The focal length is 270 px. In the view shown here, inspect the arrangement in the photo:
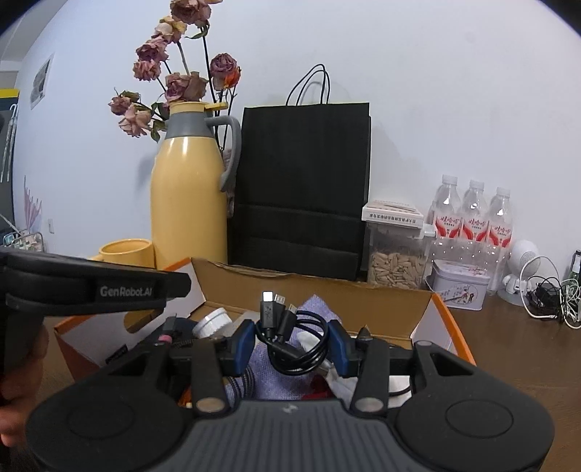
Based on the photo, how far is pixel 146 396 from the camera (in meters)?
0.054

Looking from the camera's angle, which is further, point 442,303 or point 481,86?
point 481,86

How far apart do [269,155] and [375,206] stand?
0.719 feet

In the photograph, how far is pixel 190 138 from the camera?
15.05 inches

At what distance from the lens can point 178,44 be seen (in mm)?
399

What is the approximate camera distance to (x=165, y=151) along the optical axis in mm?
384

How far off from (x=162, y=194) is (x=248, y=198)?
17.8 cm

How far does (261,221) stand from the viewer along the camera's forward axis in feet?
1.685

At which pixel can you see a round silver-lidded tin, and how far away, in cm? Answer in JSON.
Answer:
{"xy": [214, 321], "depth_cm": 23.9}

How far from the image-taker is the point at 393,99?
0.461 metres

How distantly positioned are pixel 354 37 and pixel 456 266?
1.751ft

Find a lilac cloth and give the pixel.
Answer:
[312, 309]

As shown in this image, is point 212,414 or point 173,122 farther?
point 173,122

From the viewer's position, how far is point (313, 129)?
0.438 metres

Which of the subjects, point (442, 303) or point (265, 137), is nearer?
point (442, 303)

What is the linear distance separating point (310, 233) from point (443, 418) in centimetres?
44.6

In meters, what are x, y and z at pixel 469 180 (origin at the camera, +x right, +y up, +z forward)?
(0.371, 0.170, 0.455)

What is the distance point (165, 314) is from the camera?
0.298m

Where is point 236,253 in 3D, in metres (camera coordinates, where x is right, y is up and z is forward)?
(-0.113, 0.017, 0.551)
